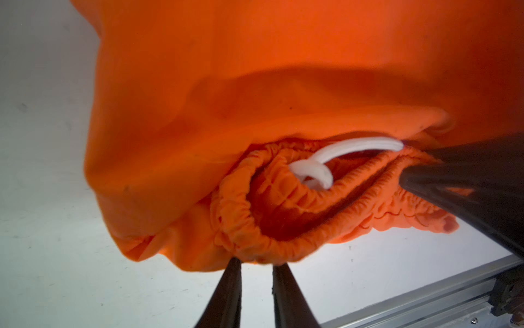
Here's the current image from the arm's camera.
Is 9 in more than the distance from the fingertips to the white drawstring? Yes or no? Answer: Yes
